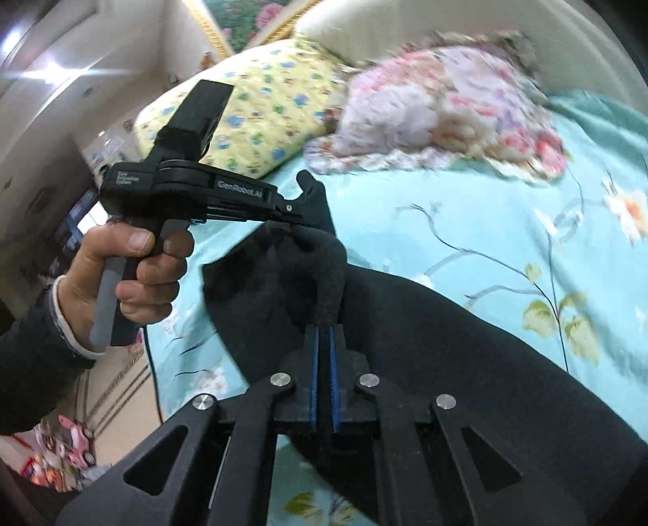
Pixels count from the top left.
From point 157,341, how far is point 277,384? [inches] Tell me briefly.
Going straight from point 157,341 to point 277,384 covers 15.1 inches.
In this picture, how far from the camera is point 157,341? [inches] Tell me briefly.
The camera is separated from point 157,341 by 13.4 inches.
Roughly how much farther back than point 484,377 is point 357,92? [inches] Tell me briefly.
The extra depth of point 357,92 over point 484,377 is 11.5 inches.
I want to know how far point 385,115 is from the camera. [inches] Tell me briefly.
In camera coordinates, point 385,115 has a depth of 13.9 inches.
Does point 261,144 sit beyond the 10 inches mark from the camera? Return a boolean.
true
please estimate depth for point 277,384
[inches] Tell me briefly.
Measured from the camera, point 277,384 is 2.9 inches away.
